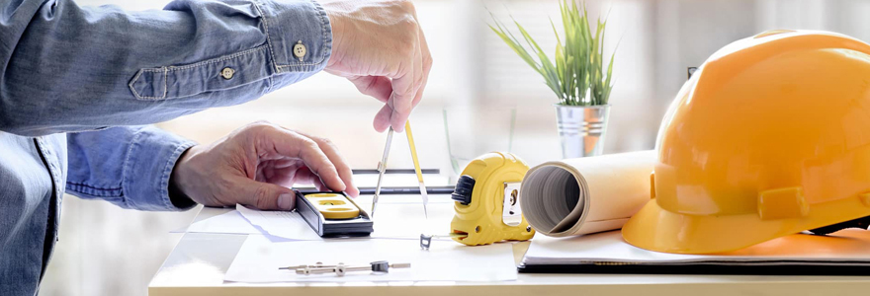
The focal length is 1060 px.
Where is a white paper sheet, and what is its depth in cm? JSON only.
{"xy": [369, 251], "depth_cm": 109.8}
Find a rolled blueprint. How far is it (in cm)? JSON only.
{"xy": [586, 192], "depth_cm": 108.4}
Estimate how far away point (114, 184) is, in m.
1.406
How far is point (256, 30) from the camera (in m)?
1.067
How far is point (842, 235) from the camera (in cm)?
105.1
